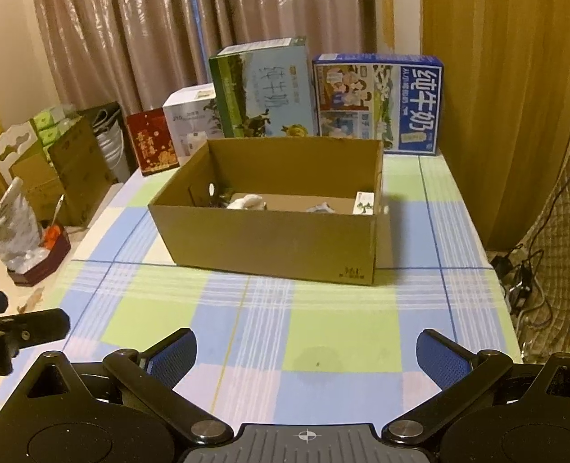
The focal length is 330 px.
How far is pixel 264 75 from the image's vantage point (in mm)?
640

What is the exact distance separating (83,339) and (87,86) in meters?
1.791

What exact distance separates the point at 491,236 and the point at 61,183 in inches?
63.64

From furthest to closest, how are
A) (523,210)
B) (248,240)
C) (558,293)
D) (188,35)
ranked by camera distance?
(188,35)
(523,210)
(558,293)
(248,240)

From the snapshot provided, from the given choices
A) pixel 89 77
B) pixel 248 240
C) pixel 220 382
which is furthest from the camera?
pixel 89 77

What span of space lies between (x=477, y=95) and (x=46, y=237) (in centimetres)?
151.5

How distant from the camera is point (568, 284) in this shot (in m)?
0.644

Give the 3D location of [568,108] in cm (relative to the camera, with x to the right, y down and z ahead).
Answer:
(78.8, -36.6, 64.9)

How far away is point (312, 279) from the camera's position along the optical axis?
495 mm

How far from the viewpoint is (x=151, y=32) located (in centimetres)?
138.8

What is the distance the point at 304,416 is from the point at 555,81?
0.972 meters

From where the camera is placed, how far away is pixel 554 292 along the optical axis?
0.706 meters

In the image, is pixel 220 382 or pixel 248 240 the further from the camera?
pixel 248 240

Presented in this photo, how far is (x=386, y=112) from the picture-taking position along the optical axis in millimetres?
687

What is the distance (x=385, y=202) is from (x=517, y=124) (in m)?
0.512

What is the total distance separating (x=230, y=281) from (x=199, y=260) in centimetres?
6.4

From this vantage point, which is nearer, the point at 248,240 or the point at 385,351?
the point at 385,351

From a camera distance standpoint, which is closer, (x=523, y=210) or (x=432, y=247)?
(x=432, y=247)

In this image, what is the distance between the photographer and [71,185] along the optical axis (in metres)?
1.200

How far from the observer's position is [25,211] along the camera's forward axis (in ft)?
3.401

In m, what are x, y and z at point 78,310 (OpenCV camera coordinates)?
(-0.371, 0.134, 0.506)

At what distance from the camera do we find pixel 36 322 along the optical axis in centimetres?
15.7

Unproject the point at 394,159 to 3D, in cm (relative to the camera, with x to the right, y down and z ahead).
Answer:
(24.7, -16.6, 72.8)
